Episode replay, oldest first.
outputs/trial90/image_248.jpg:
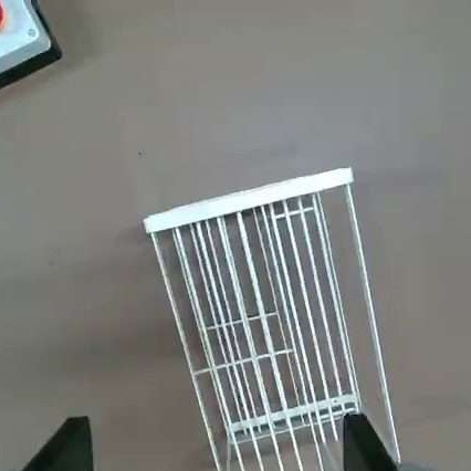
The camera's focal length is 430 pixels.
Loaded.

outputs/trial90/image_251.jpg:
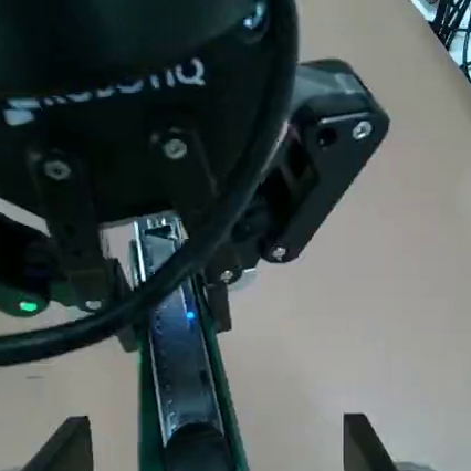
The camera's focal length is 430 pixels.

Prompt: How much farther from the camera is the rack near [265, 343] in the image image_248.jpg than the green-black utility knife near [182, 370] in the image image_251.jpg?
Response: 41.1 cm

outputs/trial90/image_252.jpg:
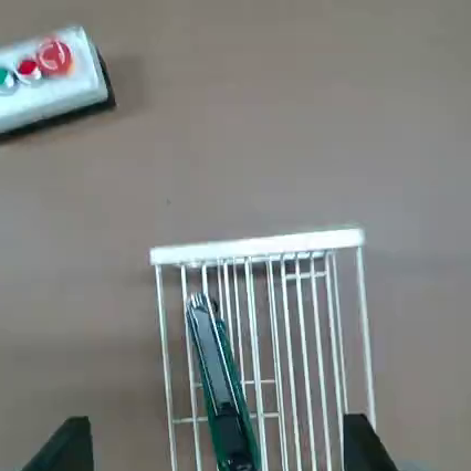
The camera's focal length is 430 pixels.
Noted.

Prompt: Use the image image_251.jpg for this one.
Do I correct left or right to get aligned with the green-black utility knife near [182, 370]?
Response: left

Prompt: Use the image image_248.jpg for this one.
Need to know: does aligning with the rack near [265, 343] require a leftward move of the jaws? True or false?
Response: false

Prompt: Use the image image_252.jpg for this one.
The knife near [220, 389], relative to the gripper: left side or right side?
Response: left

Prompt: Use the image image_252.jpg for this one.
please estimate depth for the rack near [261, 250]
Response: roughly 34.8 cm

